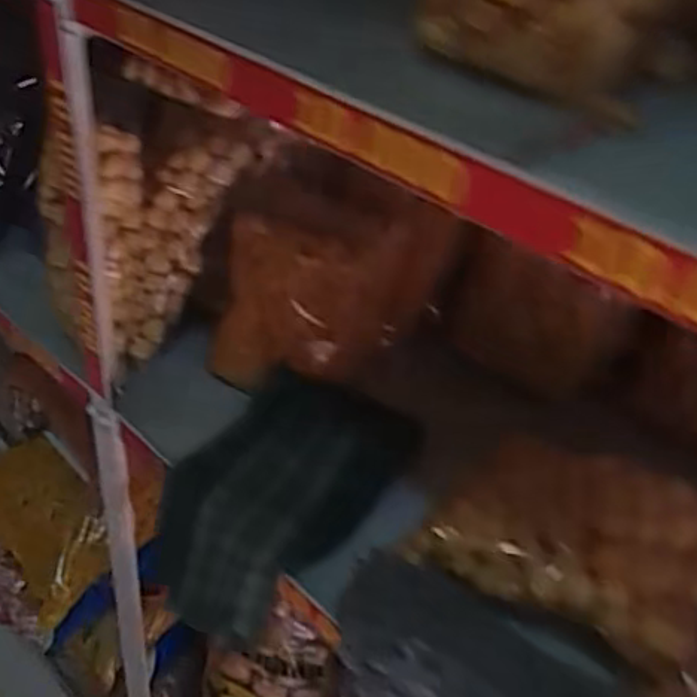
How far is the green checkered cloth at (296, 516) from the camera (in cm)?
65.5
